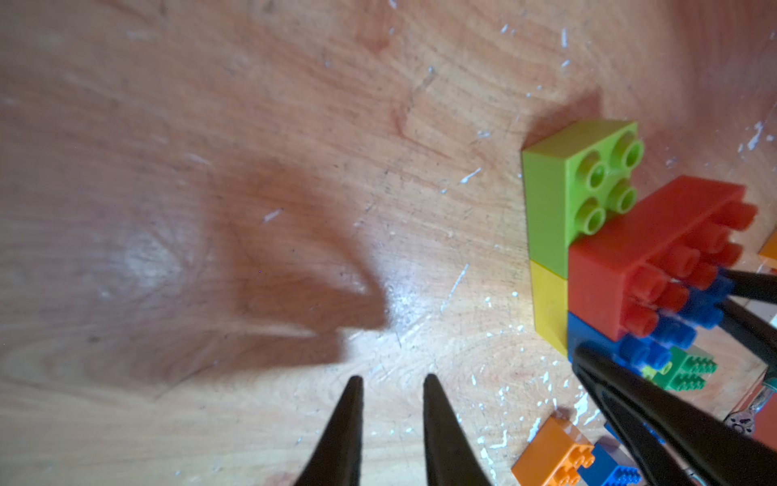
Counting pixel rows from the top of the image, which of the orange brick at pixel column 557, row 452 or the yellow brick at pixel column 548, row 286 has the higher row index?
the orange brick

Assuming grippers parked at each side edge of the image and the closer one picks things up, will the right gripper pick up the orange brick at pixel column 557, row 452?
yes

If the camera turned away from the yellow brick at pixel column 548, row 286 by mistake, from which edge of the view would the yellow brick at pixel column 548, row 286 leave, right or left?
right

